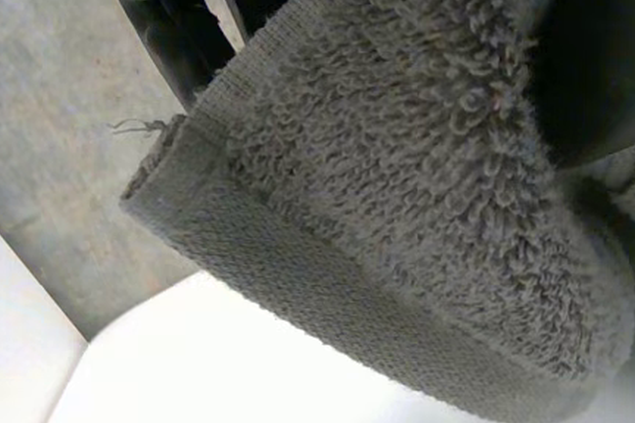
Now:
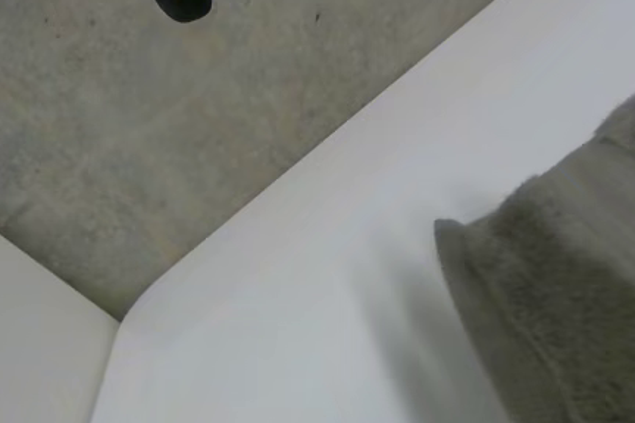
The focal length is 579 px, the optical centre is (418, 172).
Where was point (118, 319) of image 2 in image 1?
[87, 339]
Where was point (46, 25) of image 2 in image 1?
[96, 66]
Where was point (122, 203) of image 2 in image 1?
[119, 231]
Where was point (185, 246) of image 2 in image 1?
[166, 281]
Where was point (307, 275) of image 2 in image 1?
[279, 320]
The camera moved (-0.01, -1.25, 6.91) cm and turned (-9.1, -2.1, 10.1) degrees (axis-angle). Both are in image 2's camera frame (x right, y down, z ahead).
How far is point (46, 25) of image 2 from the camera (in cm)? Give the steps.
In image 1: (96, 66)
Lens distortion: small
Without the rotation = (96, 66) rotated by (9.1, 2.1, -10.1) degrees = (91, 29)
Disparity in x = 91 - 46 = 45 px
Pixels from centre = 91 - 418 = -327 px
Depth = (focal length * move right - pixels from centre * move ahead) / disparity = (579 * (-0.01) - (-327) * 6.91) / 45 = (-5.79 - (-2259.57)) / 45 = 2253.78 / 45 = 50.1 cm
